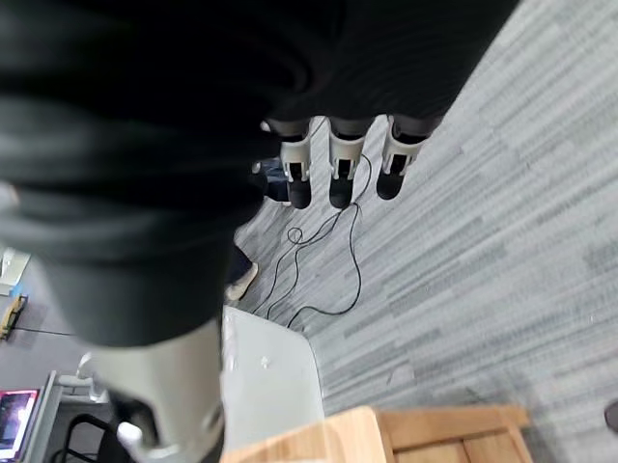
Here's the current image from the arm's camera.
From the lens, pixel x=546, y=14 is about eighty-three centimetres away.
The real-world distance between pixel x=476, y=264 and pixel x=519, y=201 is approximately twenty centimetres.
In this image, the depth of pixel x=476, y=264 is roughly eighty-one centimetres.
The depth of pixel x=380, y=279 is one hundred two centimetres.
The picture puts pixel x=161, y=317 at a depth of six centimetres.
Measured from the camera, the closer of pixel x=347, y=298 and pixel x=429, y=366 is pixel x=429, y=366.
